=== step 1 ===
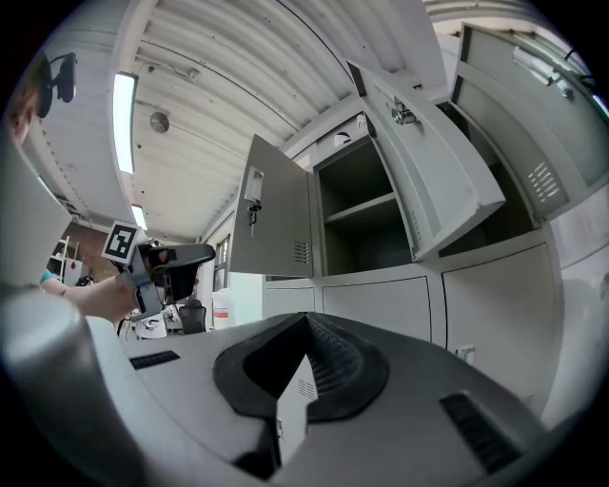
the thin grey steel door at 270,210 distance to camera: 0.359 metres
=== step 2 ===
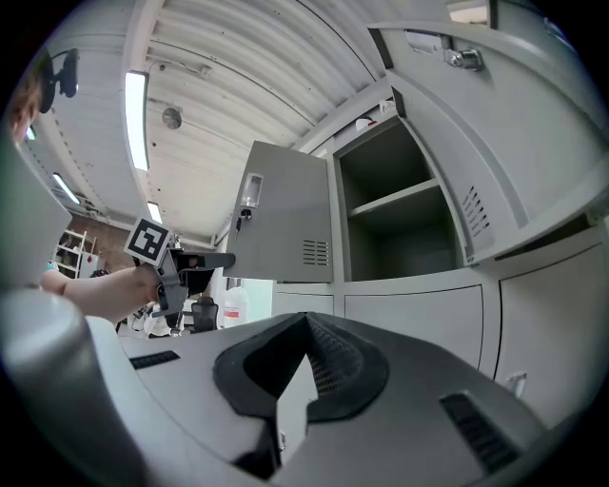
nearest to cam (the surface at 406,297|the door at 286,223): the surface at 406,297
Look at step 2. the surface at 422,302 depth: 0.192 metres
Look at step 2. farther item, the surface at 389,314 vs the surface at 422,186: the surface at 422,186
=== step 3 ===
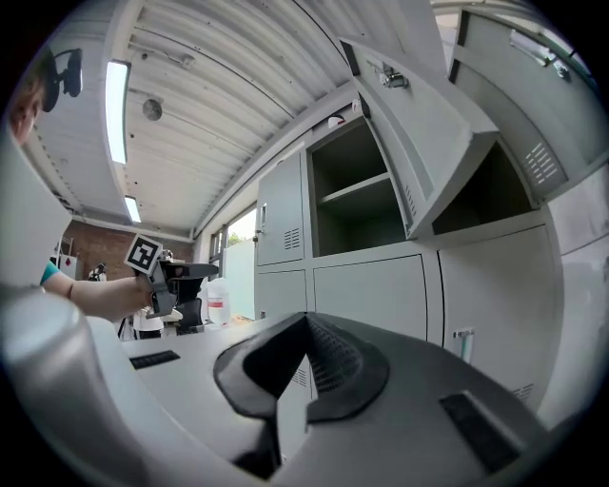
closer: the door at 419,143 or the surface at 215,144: the door at 419,143
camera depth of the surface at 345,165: 0.579 metres
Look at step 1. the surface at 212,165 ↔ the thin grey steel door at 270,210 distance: 1.955 metres
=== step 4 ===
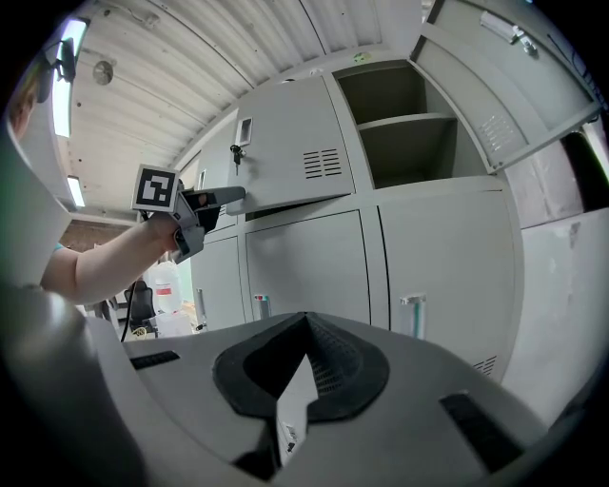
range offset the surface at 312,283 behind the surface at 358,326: 0.174 metres
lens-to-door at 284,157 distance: 0.271 metres
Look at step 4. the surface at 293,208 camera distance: 0.284 metres
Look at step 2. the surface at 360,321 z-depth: 0.267 metres
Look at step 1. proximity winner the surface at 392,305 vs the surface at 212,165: the surface at 392,305
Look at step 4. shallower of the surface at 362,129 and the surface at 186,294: the surface at 362,129
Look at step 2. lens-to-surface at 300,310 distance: 0.400 metres
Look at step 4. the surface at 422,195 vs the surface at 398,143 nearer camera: the surface at 422,195
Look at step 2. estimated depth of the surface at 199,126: 1.078 metres
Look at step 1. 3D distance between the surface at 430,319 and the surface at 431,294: 0.049 metres
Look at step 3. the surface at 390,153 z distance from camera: 0.289 metres
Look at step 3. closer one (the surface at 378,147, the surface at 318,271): the surface at 318,271
